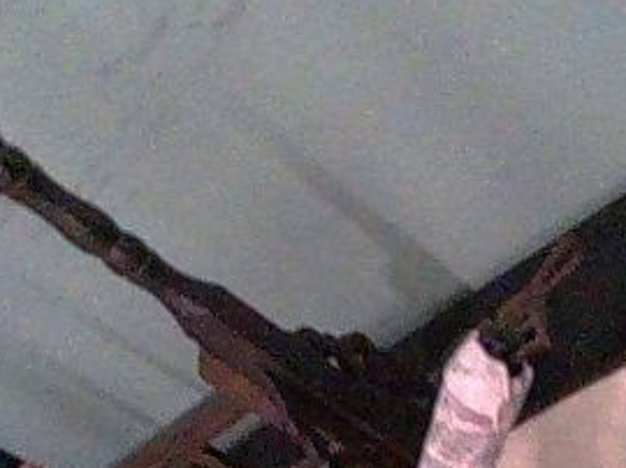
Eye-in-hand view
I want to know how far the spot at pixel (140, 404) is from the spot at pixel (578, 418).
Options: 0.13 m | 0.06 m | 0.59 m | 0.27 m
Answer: 0.27 m
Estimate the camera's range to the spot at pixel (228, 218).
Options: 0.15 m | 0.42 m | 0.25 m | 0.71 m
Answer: 0.42 m
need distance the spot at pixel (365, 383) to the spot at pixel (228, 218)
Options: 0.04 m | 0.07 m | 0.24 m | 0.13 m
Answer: 0.13 m
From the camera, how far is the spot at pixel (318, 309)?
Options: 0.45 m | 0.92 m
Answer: 0.45 m
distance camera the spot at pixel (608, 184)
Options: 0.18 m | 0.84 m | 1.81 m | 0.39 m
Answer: 0.39 m
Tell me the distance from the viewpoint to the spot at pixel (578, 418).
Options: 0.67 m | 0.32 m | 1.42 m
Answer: 0.32 m
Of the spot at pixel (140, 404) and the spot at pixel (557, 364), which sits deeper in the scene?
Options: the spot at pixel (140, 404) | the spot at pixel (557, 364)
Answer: the spot at pixel (140, 404)
